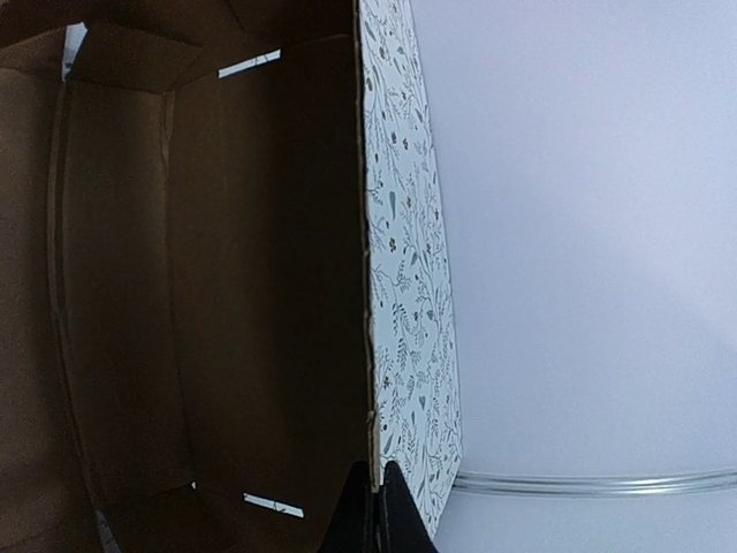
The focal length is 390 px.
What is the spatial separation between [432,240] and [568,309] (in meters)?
0.257

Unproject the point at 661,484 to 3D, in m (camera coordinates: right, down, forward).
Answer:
(0.586, 0.422, 0.559)

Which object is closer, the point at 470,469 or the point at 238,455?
the point at 238,455

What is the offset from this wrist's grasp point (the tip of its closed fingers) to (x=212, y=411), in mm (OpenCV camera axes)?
(-73, 10, 69)

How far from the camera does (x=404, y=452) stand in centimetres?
43.2

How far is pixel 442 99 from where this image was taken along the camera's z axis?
1.869 feet

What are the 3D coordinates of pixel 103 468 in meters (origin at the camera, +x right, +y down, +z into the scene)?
(-0.123, 0.089, 0.136)

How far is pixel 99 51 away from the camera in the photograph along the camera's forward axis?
0.113m

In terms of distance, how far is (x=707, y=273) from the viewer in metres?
0.466

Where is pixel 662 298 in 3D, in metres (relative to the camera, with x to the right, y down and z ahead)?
(0.470, 0.040, 0.510)

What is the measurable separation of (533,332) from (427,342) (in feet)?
0.711

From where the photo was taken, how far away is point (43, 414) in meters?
0.115

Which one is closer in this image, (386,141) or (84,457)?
(84,457)

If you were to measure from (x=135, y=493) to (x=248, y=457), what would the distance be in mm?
68

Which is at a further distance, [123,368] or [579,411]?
[579,411]

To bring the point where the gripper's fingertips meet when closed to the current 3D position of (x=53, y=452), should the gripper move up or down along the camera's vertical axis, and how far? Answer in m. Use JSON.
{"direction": "down", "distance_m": 0.022}

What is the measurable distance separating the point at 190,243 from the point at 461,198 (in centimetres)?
50.7

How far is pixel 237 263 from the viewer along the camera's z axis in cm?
14.8

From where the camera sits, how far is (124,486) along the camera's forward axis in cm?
14.3

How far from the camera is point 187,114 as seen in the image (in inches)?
6.09

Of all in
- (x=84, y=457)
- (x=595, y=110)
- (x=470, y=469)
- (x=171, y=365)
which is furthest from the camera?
(x=470, y=469)

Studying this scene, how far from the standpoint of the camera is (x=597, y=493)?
2.004 ft

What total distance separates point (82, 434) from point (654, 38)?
749 mm

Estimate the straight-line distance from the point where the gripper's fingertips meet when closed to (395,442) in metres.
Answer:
0.342

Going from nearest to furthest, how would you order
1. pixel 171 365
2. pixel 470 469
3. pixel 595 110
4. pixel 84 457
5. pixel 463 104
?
pixel 84 457
pixel 171 365
pixel 595 110
pixel 463 104
pixel 470 469

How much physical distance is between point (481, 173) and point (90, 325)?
0.559m

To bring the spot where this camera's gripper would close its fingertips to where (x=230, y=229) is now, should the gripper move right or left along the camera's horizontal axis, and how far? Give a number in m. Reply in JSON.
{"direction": "left", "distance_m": 0.056}
